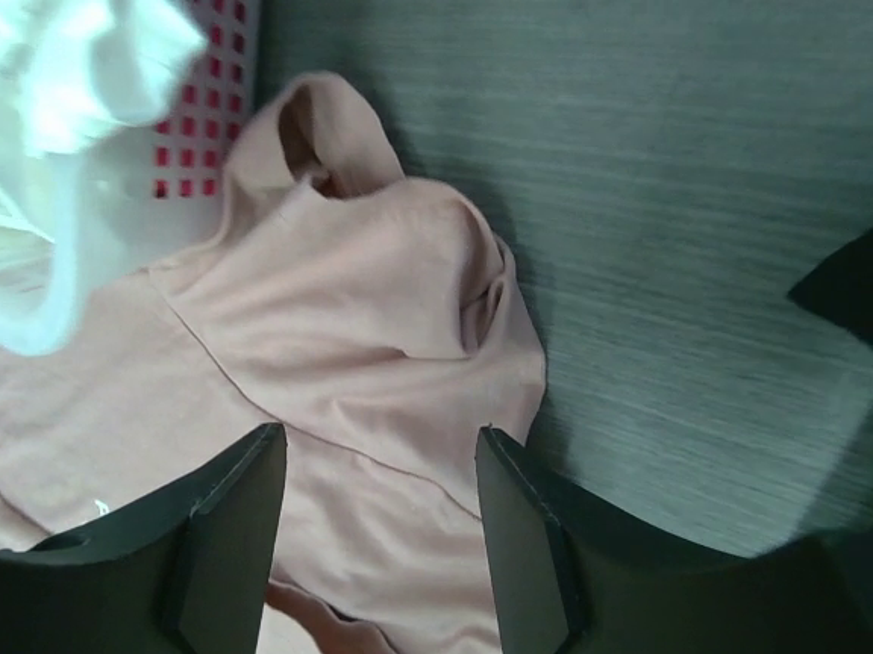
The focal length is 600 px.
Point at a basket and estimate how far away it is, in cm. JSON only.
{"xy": [140, 197], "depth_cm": 18.8}
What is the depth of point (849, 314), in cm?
13.1
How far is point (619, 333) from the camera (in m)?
0.188
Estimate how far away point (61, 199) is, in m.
0.152
